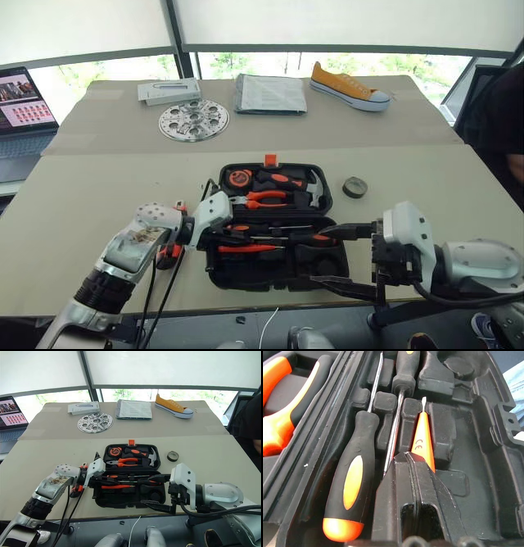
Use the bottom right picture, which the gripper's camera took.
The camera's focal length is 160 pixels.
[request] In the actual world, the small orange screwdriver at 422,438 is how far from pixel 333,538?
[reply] roughly 3 inches
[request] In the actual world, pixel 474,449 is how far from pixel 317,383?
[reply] roughly 5 inches
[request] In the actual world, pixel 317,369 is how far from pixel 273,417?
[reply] roughly 2 inches
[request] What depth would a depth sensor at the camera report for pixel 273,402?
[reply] roughly 5 inches
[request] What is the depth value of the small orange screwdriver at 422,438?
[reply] roughly 4 inches
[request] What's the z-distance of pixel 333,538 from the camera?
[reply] roughly 3 inches
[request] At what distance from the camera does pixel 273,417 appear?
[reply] roughly 4 inches
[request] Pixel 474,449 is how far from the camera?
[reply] roughly 5 inches
